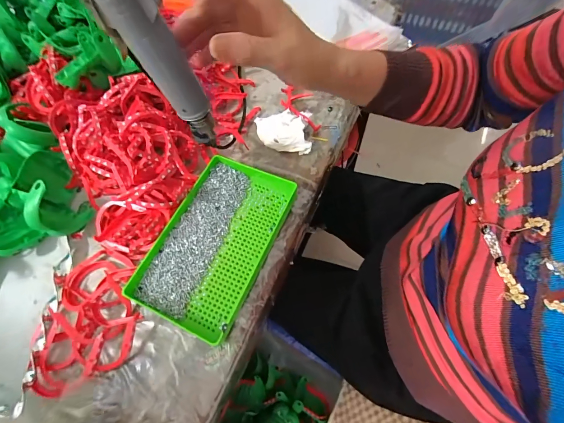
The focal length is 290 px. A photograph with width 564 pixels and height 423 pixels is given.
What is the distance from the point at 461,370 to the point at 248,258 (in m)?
0.294

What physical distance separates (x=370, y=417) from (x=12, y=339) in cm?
55.4

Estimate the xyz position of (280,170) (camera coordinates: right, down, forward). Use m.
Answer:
(-0.002, -0.070, 0.496)

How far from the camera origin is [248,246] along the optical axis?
42.8 centimetres

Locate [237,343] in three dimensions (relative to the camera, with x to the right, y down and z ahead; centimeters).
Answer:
(-6.0, 17.6, 38.6)

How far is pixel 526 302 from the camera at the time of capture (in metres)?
0.203

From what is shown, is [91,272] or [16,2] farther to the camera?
[16,2]

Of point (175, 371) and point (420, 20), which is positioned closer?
point (175, 371)

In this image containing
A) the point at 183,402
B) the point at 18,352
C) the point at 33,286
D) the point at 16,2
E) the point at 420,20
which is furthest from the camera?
the point at 420,20

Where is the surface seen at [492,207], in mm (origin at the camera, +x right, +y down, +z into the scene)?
(191, -4, 264)

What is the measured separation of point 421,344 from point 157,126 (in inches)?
19.99

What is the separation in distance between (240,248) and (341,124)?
29.0cm

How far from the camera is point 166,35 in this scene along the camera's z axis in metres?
0.225

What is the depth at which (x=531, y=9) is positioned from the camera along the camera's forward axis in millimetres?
1136

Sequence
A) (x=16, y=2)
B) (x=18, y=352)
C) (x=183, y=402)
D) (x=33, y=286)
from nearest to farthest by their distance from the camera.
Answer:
(x=183, y=402), (x=18, y=352), (x=33, y=286), (x=16, y=2)

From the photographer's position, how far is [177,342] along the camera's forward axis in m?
0.386

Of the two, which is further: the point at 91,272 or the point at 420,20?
the point at 420,20

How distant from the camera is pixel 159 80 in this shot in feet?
0.801

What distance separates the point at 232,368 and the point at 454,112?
1.396 ft

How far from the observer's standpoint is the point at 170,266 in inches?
16.02

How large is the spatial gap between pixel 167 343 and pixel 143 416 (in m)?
0.081

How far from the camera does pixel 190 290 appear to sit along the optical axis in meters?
0.401

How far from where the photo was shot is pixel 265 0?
0.233m
